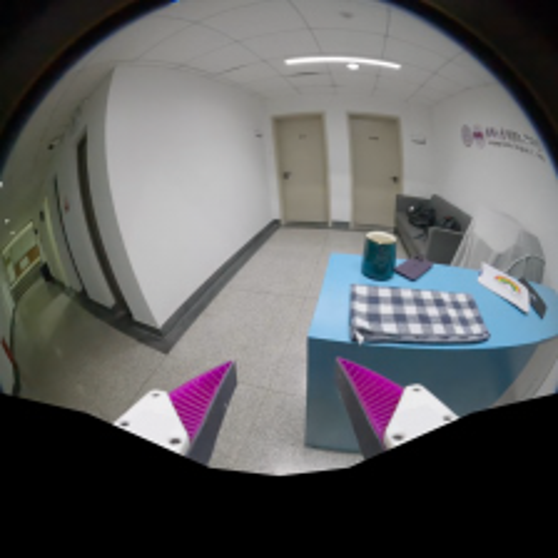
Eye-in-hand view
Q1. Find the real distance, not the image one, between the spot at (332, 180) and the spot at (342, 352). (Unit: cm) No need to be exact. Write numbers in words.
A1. three hundred sixty-seven centimetres

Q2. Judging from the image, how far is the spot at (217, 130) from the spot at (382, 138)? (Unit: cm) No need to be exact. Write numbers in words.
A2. two hundred seventy-four centimetres

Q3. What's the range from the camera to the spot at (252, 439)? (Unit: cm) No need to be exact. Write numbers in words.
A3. ninety-five centimetres

